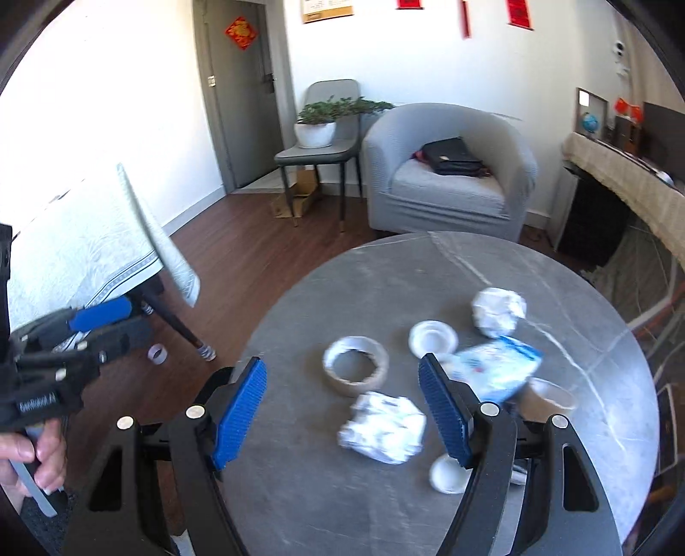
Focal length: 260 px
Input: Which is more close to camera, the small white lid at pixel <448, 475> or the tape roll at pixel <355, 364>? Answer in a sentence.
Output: That would be the small white lid.
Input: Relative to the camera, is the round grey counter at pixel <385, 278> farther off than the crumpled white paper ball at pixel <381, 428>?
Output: Yes
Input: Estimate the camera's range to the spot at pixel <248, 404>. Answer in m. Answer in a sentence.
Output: That's 0.088 m.
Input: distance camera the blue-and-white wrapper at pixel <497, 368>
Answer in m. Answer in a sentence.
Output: I'd say 0.161 m.
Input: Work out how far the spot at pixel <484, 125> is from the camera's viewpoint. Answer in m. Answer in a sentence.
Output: That's 0.976 m.
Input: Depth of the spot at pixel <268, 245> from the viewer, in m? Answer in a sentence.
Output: Its depth is about 1.371 m.
